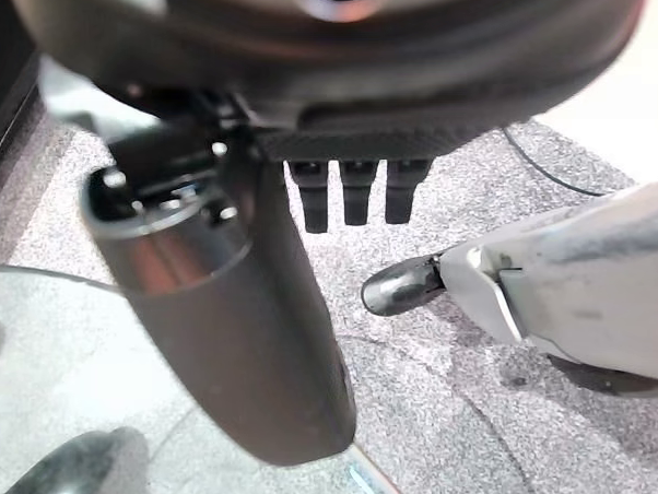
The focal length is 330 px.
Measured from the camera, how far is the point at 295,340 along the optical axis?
0.249 ft

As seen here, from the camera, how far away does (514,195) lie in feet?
1.63

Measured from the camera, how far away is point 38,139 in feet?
1.75

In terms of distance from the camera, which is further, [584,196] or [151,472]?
[584,196]

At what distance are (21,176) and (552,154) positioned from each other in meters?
0.82

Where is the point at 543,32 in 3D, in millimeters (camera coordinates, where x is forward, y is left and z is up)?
(40, -26, 26)

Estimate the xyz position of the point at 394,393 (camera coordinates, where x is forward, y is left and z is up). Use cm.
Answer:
(44.7, -8.7, -19.8)

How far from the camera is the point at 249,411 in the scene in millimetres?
81

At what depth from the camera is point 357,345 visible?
0.46m

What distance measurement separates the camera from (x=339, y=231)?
1.635 feet

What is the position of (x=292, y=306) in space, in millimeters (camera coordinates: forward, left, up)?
(73, 8, -13)

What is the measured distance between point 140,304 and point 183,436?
3.39 inches

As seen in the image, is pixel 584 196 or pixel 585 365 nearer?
pixel 585 365

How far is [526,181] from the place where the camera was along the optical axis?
1.642 feet

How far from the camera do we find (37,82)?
529 mm

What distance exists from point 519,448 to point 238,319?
1.683 feet

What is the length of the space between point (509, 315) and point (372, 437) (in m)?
0.33

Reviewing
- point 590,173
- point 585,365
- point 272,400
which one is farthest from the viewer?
point 590,173

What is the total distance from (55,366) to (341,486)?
13.6 cm

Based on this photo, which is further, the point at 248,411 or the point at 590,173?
the point at 590,173

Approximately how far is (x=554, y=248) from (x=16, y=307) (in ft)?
0.80

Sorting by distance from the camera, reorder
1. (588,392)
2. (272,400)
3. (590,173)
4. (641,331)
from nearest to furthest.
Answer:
(272,400), (641,331), (588,392), (590,173)

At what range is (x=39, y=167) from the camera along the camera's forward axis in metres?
0.52
